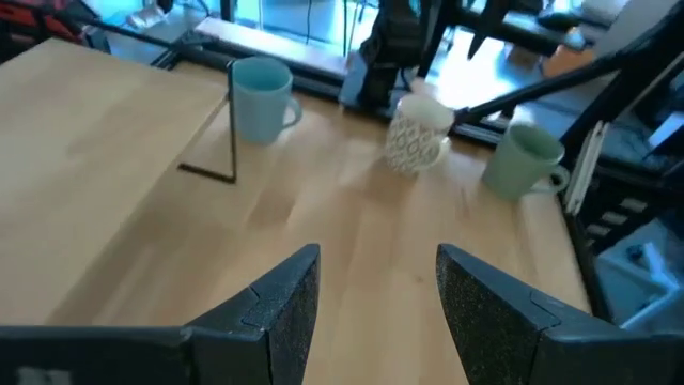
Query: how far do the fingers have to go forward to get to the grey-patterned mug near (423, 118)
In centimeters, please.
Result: Ignoring sideways offset, the grey-patterned mug near (423, 118) is ahead of the fingertips along the gripper's axis by 40.6 centimeters.
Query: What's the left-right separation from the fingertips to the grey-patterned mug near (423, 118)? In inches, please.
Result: Lining my fingers up with the grey-patterned mug near (423, 118) takes a sideways move of 4.0 inches right.
